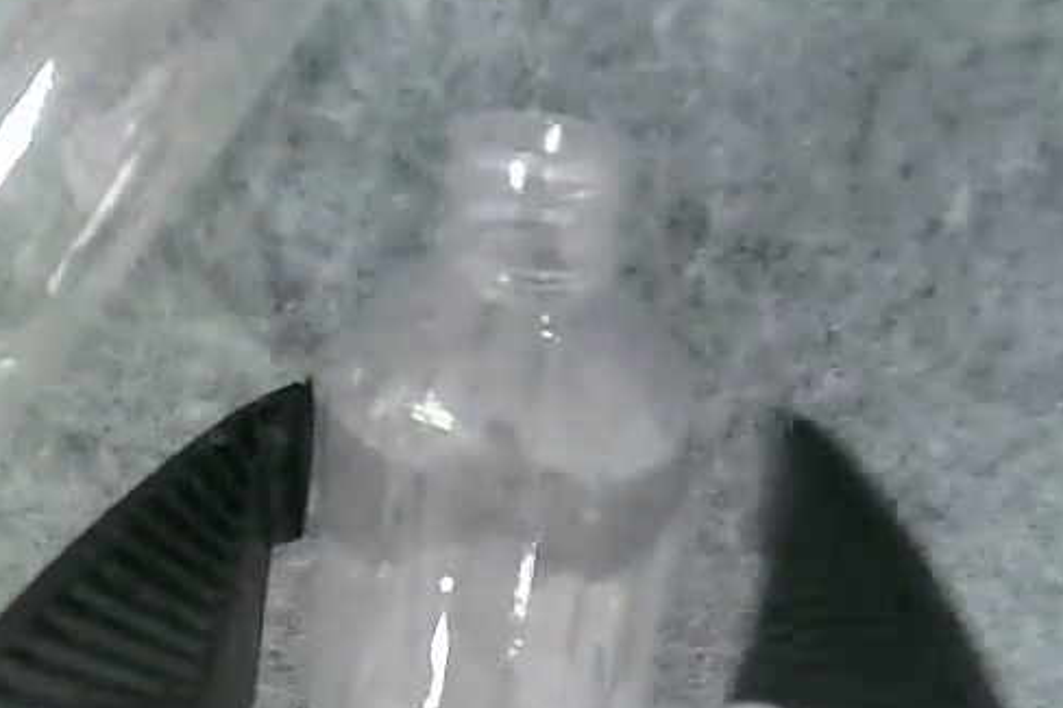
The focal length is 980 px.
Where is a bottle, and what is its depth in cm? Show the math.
Position in the image: (504, 399)
Endpoints: (319, 446), (687, 457)
Span in the image = √((687 - 319)² + (457 - 446)²) = 368 px
Physical span ≈ 5.1 cm
Distance = focal length × physical span / span in the image = 980 × 5.1 / 368 = 13.6 cm
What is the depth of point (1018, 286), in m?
0.14
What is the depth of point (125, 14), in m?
0.12
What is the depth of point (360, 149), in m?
0.13
